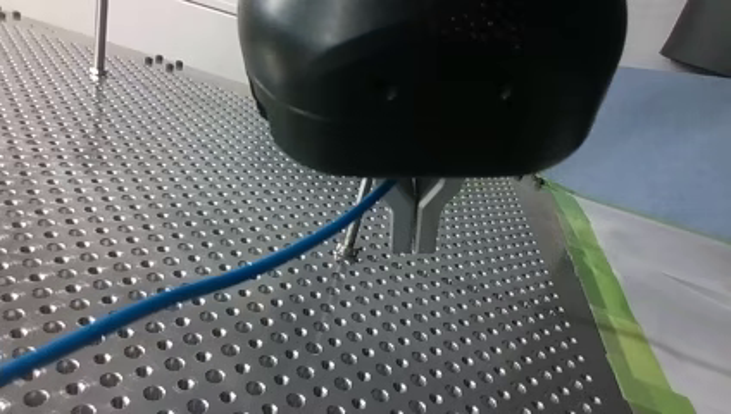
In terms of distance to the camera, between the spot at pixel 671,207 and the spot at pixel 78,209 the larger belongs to the spot at pixel 671,207.
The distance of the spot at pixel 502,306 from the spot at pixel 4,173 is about 363 mm.
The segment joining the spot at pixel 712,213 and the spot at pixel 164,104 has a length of 842 mm.
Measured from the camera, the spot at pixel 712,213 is 859 mm away.
